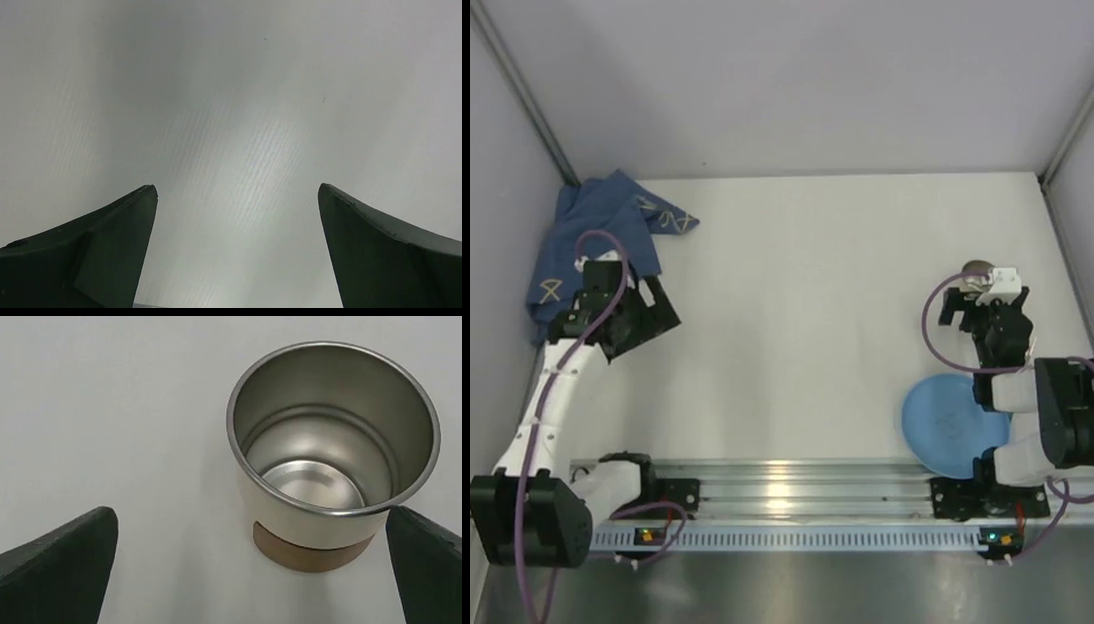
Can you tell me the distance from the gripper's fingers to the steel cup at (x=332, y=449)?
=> about 3.7in
